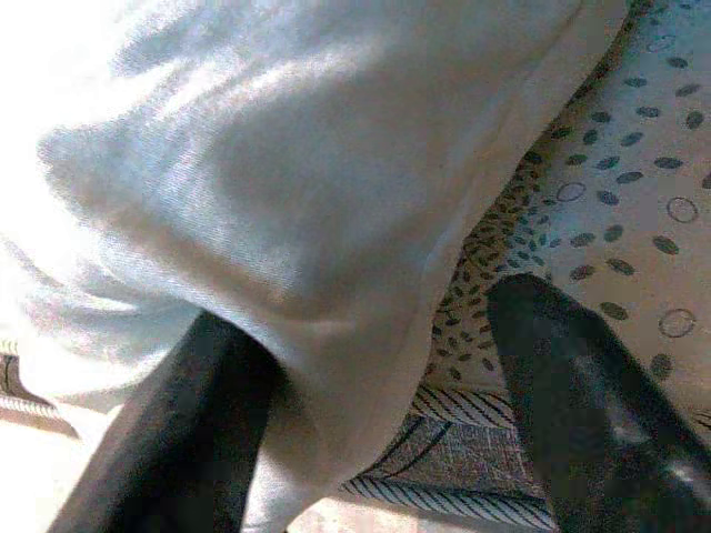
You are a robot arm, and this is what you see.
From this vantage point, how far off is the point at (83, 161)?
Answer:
It's about 83mm away.
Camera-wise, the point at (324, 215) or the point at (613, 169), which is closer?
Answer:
The point at (324, 215) sits closer.
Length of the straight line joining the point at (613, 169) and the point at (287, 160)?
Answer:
Roughly 112mm.
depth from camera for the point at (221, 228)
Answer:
75mm.
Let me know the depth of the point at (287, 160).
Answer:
That's 78mm.
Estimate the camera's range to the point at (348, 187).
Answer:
82mm.
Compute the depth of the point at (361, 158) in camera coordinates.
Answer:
Close to 84mm.
